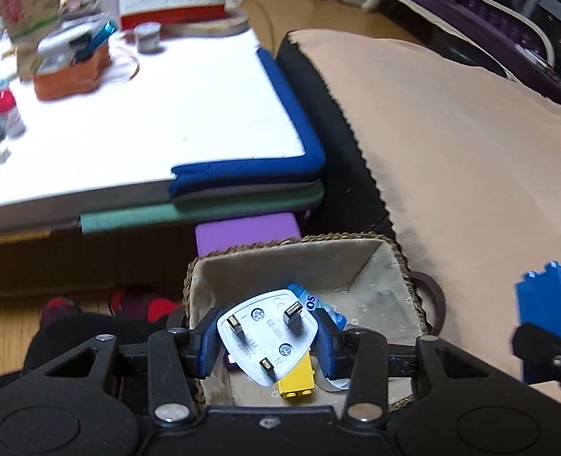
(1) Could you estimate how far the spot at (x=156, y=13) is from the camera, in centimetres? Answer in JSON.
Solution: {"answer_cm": 54.9}
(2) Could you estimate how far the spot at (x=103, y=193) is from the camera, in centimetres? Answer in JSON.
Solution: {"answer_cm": 37.3}
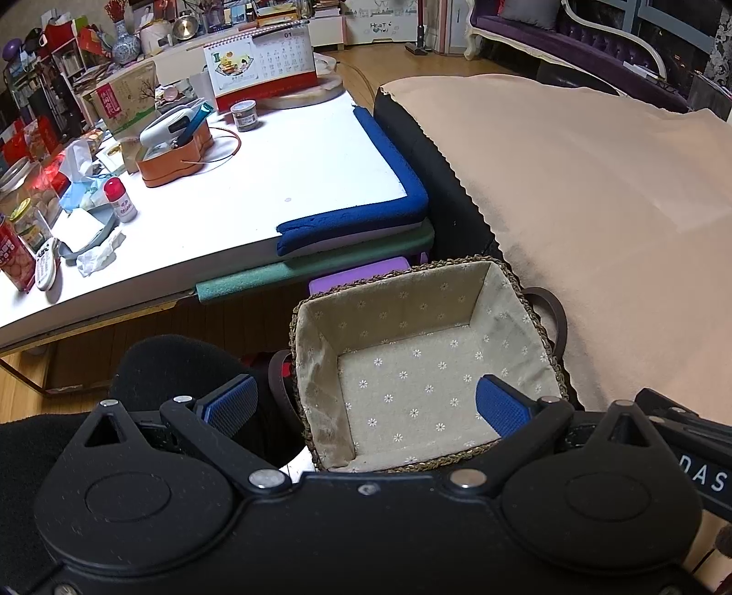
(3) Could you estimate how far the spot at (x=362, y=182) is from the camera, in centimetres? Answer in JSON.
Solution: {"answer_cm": 48.3}
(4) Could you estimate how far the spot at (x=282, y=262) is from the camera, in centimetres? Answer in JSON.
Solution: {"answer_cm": 45.2}
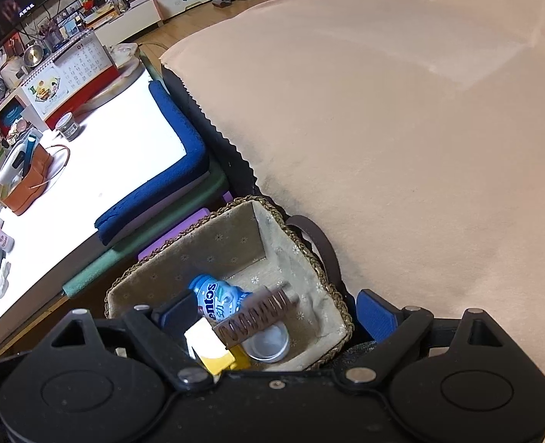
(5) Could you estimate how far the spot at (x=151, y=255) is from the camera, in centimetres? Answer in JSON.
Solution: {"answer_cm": 29.4}
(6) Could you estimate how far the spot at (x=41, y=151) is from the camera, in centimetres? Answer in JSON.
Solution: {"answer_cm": 50.3}
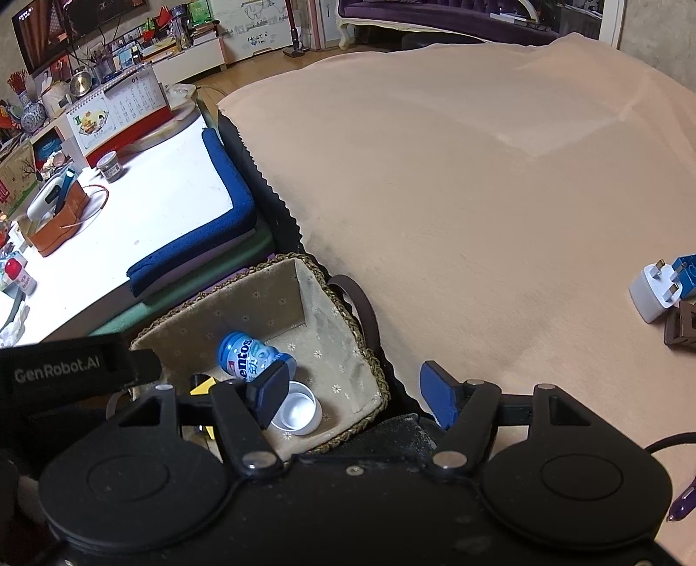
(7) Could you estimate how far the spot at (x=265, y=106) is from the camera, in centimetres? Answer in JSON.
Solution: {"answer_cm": 45.8}
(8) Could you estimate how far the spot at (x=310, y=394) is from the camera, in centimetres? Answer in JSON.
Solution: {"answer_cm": 29.0}
